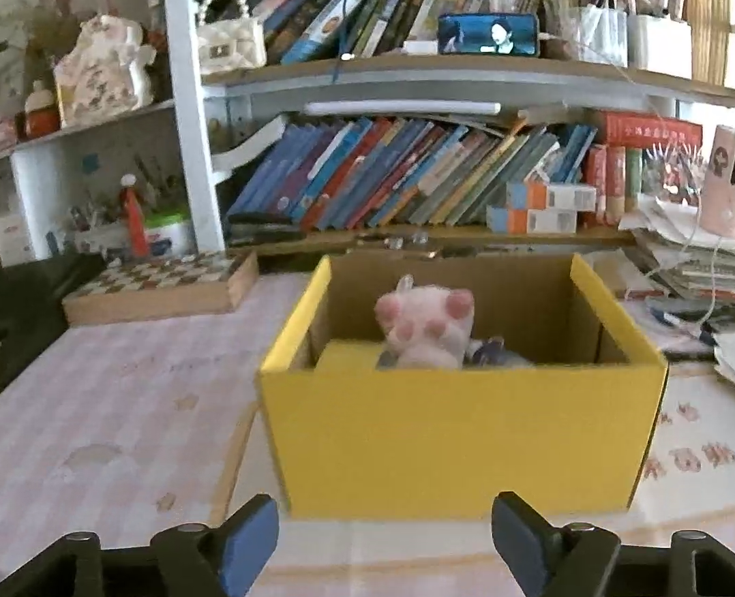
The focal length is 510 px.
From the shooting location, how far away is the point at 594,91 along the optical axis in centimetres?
87.4

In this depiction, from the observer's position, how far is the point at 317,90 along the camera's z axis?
0.899m

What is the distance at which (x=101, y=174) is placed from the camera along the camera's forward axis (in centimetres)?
102.7

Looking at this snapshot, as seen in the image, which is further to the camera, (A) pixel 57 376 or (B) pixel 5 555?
(A) pixel 57 376

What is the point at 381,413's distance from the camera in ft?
0.913

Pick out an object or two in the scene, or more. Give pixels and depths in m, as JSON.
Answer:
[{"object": "chessboard", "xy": [163, 289], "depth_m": 0.664}, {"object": "open yellow box", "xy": [463, 435], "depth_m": 0.279}, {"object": "table", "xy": [125, 401], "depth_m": 0.479}, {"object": "pink plush toy", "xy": [427, 326], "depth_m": 0.415}, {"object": "bookshelf", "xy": [418, 176], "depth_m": 0.830}]

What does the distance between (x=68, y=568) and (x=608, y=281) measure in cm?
72.3

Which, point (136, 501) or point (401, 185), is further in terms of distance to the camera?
point (401, 185)

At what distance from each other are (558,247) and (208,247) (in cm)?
56.4

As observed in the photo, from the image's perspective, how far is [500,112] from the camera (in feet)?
2.731

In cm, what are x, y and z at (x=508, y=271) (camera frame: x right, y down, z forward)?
(12.7, -2.7, 45.3)

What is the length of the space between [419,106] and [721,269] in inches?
20.02

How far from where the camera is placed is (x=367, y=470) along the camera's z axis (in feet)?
0.972

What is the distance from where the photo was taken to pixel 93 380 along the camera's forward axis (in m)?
0.528

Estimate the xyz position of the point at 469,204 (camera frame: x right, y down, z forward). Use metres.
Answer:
(0.169, -0.162, 0.841)

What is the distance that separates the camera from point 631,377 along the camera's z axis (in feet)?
0.834

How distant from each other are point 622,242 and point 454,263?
475 millimetres

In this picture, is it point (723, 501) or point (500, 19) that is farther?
point (500, 19)
